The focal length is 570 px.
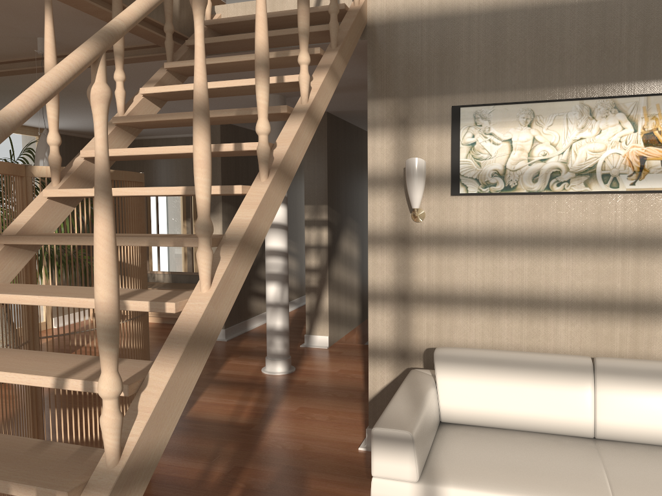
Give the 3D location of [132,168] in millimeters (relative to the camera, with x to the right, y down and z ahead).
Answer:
(-2688, -1071, 7751)

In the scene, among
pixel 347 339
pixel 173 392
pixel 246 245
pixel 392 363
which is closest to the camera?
pixel 173 392

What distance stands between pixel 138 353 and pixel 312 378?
2029mm

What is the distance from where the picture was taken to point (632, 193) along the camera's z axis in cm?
291

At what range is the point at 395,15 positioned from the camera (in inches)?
127

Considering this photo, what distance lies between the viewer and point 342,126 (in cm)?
624

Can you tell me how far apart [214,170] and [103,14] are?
3.37 m

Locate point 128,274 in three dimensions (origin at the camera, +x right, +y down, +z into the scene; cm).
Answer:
(-106, 14, 301)

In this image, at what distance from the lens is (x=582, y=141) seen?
2956 millimetres

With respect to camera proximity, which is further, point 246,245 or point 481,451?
point 481,451

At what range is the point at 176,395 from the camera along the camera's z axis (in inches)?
58.4

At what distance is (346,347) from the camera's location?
5.92 meters

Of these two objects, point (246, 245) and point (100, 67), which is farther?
point (246, 245)

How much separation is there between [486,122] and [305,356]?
10.6ft

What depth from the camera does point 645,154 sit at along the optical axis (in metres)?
2.87

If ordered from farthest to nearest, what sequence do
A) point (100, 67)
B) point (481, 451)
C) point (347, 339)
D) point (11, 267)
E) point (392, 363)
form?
point (347, 339)
point (392, 363)
point (481, 451)
point (11, 267)
point (100, 67)

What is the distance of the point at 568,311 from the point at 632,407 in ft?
2.08

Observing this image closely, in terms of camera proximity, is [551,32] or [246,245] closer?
[246,245]

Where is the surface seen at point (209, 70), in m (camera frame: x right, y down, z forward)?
(-0.64, -0.94, 3.04)

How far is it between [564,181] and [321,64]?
1.40 metres

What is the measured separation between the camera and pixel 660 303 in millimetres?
2909

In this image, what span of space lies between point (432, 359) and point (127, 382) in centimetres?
218

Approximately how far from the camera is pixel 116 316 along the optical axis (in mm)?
1267
